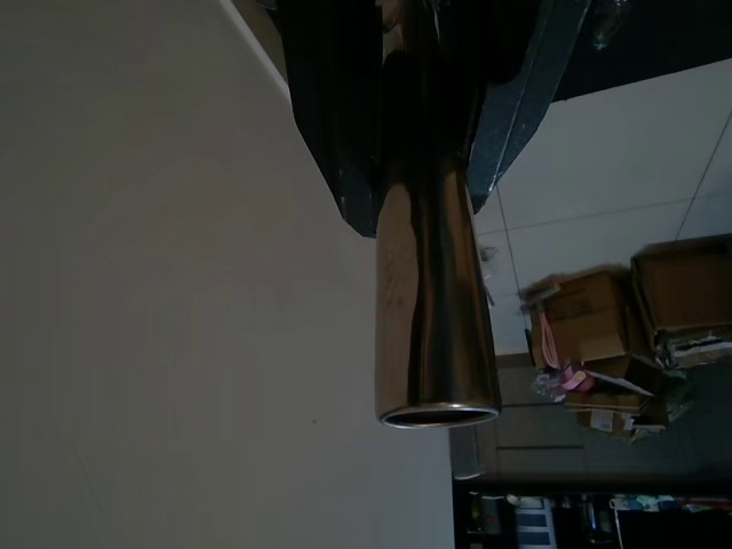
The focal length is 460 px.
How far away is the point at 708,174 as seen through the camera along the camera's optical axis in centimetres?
108.5

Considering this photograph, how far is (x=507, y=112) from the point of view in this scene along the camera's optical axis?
0.07 meters

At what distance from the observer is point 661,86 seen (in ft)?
2.84

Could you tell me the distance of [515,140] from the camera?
0.07 metres

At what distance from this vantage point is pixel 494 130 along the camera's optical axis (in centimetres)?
6.9

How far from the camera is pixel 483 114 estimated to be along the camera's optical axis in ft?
0.22

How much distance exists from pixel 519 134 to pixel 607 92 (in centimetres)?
98.7

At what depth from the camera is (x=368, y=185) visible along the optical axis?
0.08 meters

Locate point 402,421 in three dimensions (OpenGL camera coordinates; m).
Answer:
(0.005, -0.022, -0.070)

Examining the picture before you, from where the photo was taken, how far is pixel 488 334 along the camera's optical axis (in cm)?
6.6

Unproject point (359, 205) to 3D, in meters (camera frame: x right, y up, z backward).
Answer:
(-0.002, 0.014, -0.083)

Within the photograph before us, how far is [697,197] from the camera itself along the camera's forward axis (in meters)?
1.17

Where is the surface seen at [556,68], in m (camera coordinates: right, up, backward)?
(0.027, 0.030, -0.063)
